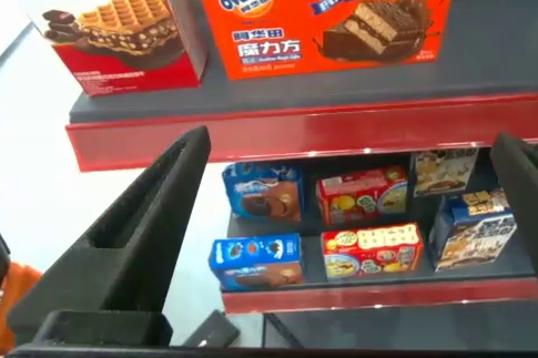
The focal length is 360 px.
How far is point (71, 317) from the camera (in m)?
0.065
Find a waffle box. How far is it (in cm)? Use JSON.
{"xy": [101, 4], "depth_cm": 22.7}
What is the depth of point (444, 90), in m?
0.262
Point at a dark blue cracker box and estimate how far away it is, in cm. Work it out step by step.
Pixel: (253, 263)
Edges: (210, 266), (301, 259)
Size in pixels = sqrt((301 - 210)^2 + (266 - 259)^2) = 91 px
Physical size: about 12.9 cm
Depth = focal length * physical size / size in pixels = 360 * 12.9 / 91 = 51.0 cm
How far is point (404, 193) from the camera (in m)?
0.588
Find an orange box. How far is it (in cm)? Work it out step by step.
Pixel: (313, 14)
Edges: (209, 19), (445, 19)
Size in pixels = 445 - 209 = 236 px
Physical size: about 16.4 cm
Depth = focal length * physical size / size in pixels = 360 * 16.4 / 236 = 25.0 cm
